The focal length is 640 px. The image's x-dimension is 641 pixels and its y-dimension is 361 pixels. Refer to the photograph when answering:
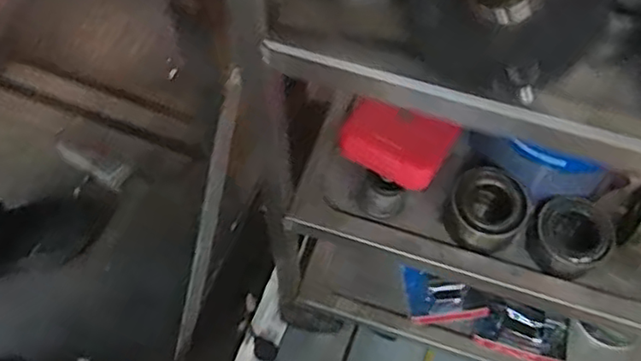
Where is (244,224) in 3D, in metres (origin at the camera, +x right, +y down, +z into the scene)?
(-0.125, 0.072, 1.048)

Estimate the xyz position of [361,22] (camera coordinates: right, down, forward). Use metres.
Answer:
(0.027, -0.103, 0.416)

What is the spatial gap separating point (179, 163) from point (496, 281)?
662 millimetres

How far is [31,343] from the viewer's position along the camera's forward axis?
1.015m

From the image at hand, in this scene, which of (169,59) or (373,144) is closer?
(373,144)

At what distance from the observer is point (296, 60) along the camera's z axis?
0.432 meters

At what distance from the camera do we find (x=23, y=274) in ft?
3.498

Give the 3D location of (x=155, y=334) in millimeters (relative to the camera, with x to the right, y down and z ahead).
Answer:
(-281, 262, 1094)

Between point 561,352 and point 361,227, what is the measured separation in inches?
15.78

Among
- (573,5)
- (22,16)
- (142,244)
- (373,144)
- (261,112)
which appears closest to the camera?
(573,5)

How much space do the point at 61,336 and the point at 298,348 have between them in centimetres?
38.7

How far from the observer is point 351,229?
67.1 centimetres

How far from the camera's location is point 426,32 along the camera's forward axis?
0.398 m

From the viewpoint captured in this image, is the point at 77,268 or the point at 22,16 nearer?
the point at 77,268

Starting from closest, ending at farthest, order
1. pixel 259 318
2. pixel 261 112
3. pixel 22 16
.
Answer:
pixel 261 112 → pixel 259 318 → pixel 22 16

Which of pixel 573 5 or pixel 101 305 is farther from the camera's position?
pixel 101 305

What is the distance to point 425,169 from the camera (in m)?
0.610

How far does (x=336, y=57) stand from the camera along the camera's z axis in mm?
418

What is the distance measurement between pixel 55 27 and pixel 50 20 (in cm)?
2.0

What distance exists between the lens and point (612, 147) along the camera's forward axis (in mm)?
404

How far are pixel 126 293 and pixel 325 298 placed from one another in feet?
1.311

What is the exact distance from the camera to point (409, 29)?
40.3 cm

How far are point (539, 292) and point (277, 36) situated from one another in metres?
0.388
